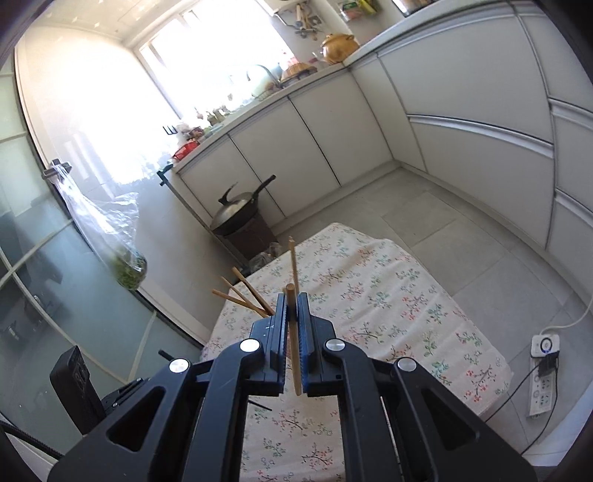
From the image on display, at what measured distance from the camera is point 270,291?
2.115 feet

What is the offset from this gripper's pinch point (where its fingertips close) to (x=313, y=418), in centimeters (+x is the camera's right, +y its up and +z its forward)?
(3.4, -26.0, 17.9)

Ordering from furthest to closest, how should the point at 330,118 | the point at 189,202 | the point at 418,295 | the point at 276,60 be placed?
the point at 276,60 → the point at 189,202 → the point at 330,118 → the point at 418,295

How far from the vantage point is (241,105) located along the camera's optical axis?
5.108ft

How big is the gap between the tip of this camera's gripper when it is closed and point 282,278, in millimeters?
540

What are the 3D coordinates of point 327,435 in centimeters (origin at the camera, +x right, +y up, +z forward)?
(5.5, -30.7, 27.0)

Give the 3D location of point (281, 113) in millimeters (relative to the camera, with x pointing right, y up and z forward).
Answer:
(-66, 731, 1114)

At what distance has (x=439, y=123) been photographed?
0.631 m

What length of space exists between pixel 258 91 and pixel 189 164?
2.388ft

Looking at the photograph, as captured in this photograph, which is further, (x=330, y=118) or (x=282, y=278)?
(x=330, y=118)

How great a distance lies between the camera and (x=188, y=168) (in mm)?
1225

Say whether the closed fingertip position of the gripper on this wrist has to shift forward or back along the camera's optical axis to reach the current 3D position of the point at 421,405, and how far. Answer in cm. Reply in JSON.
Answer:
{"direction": "back", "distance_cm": 8.6}

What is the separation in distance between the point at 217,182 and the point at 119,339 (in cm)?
107.2

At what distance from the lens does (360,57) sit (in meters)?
0.759

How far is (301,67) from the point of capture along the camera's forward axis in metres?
1.113

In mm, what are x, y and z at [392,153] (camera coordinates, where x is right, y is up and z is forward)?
(621, 574, 1245)

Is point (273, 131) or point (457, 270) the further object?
point (273, 131)

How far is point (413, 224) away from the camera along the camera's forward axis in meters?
0.904

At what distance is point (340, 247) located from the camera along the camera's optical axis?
621 millimetres

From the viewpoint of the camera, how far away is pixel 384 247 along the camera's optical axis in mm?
539

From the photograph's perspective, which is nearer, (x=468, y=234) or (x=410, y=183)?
(x=468, y=234)

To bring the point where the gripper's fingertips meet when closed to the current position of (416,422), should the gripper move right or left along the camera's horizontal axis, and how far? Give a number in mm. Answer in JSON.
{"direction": "right", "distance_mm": 31}

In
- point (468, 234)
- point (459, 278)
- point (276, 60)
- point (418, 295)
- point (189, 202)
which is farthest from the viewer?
point (276, 60)

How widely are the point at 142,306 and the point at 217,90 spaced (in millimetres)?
1779

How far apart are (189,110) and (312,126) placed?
1190 millimetres

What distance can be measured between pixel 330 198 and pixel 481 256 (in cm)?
98.7

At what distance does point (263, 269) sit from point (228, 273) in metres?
0.589
